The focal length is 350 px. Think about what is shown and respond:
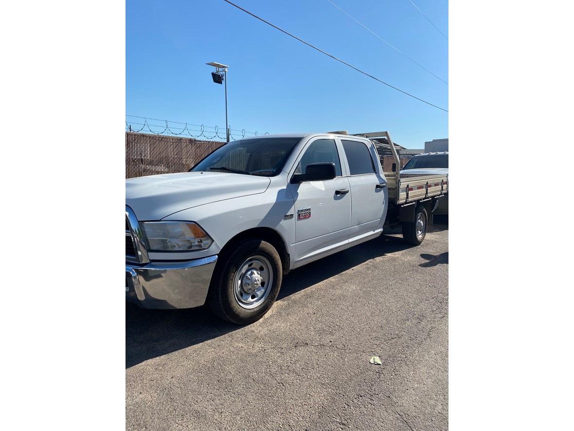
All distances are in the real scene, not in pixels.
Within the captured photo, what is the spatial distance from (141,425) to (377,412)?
1467mm

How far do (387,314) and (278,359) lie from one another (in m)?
1.41

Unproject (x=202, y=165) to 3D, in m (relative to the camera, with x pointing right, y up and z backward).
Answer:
(-1.10, 0.65, -4.56)

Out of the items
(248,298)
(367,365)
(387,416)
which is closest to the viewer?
(387,416)

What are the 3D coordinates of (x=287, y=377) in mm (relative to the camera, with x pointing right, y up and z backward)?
(5, -1192, -2590)

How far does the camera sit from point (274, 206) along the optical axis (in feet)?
11.4

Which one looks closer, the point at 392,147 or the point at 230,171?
the point at 230,171

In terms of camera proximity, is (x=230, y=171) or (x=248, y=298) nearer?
(x=248, y=298)

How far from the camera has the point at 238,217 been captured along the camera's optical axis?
10.3 feet

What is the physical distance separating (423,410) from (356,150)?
140 inches

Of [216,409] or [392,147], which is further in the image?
[392,147]

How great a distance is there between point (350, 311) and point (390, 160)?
54.8 feet

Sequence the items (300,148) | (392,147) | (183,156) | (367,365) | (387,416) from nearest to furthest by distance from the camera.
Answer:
(387,416) → (367,365) → (300,148) → (392,147) → (183,156)

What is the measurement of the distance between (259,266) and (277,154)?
1413 mm

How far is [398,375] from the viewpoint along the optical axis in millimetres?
2637

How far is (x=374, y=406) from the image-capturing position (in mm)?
2295

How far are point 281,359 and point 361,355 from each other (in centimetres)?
66

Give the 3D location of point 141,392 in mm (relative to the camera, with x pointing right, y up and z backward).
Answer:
(-1006, -1227, -2438)

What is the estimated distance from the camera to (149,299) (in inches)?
112

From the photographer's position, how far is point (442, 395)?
2404 mm

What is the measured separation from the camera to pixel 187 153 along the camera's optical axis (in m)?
12.7

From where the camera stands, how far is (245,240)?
129 inches

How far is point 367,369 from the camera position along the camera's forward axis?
270 centimetres
